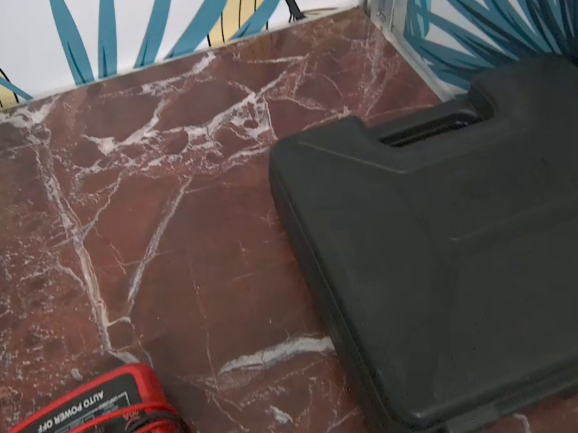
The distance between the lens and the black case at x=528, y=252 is 23 centimeters.
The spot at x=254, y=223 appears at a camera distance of 33 centimeters.
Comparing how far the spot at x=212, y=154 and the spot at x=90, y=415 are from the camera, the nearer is the spot at x=90, y=415.
